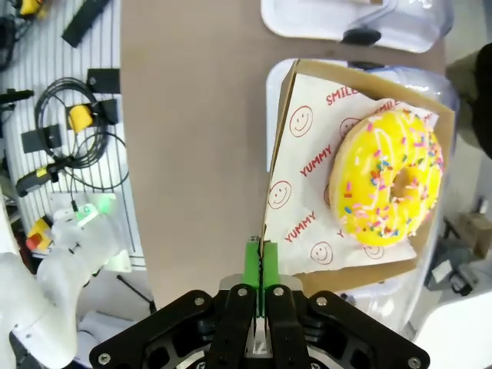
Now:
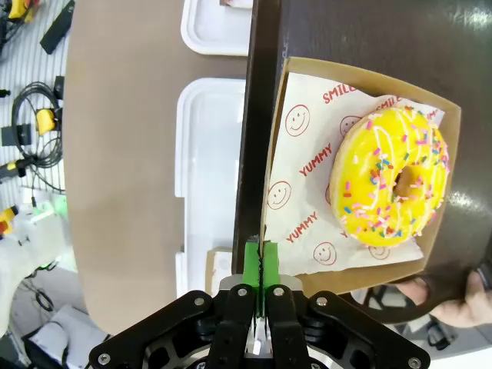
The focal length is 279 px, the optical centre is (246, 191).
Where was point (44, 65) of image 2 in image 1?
[70, 60]
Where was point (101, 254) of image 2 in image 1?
[175, 244]
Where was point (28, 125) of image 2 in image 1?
[56, 126]
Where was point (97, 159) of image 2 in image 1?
[169, 146]
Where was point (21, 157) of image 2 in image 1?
[52, 161]
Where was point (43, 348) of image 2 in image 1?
[76, 360]
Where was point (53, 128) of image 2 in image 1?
[91, 124]
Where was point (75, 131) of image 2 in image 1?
[139, 119]
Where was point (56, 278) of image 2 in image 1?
hidden
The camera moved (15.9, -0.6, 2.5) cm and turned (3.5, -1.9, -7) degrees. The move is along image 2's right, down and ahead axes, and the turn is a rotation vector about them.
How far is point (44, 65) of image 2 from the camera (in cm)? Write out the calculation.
Match in image 1: (70, 60)
Lens distortion: too large to triangulate
Estimated depth ≈ 54.8 cm
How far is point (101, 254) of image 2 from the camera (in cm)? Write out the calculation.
Match in image 1: (175, 244)
Lens distortion: too large to triangulate
Estimated depth ≈ 50.1 cm
